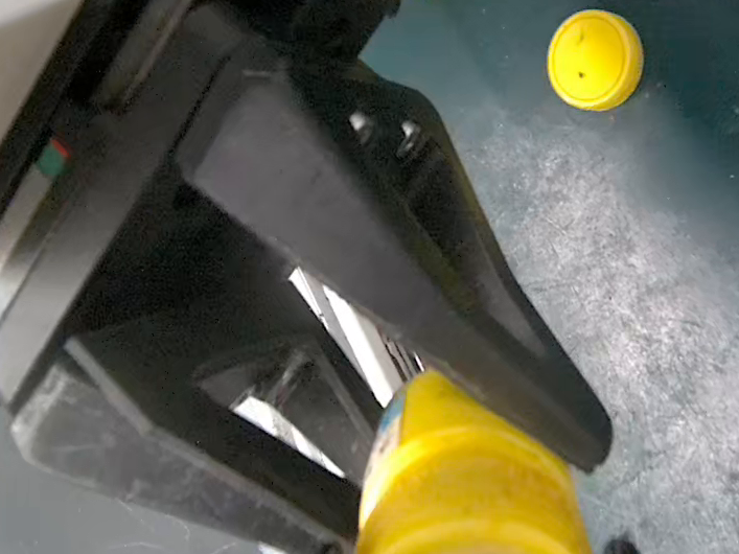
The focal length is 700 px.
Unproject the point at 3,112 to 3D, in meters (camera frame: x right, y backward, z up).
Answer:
(-0.046, -0.096, 0.021)

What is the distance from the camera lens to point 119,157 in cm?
10.1

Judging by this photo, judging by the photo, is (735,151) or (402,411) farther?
(735,151)

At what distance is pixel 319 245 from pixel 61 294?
1.50 inches

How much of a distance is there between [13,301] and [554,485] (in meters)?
0.08

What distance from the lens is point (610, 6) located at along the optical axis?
240 mm

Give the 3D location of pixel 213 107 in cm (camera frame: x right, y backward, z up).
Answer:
(-2.0, -9.6, 2.2)

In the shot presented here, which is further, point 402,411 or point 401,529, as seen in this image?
point 402,411

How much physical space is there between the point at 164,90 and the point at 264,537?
0.215ft

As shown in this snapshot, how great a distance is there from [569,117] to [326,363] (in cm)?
16.3

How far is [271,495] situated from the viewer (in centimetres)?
11.5

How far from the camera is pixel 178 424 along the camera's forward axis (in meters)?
0.12

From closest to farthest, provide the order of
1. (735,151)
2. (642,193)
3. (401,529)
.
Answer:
1. (401,529)
2. (735,151)
3. (642,193)

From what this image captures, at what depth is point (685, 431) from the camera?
243 mm

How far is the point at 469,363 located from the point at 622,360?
0.18m

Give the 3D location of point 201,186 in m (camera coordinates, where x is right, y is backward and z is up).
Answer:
(-0.022, -0.099, 0.012)

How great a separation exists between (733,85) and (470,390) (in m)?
0.17

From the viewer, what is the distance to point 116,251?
0.11m

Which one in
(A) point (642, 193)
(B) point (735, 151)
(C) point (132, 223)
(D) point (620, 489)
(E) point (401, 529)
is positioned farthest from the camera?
(D) point (620, 489)

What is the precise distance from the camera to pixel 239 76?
9.4cm

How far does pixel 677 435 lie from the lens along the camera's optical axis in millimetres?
245

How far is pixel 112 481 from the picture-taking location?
0.12 m
